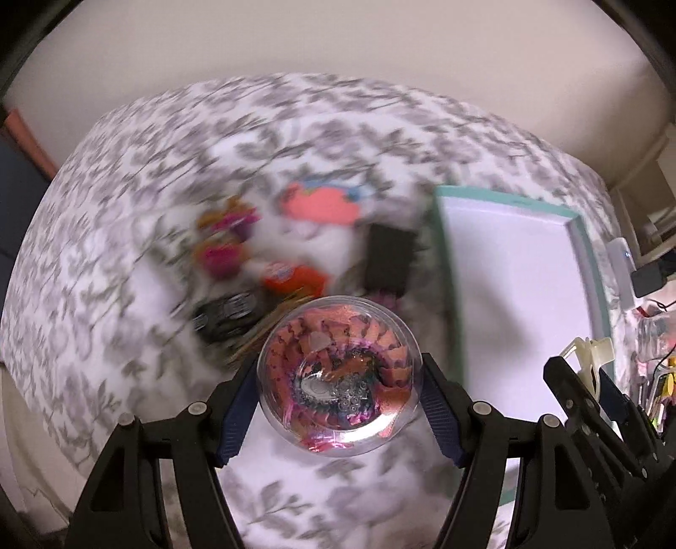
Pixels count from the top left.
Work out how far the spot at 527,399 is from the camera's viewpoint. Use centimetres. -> 18.3 cm
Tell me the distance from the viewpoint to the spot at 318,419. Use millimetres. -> 91 mm
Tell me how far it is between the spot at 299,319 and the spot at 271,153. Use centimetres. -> 24.6 cm
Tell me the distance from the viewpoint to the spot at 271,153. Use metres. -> 0.267 m
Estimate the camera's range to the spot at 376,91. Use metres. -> 0.316 m
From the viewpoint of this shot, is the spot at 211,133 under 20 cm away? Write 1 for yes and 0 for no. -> 0
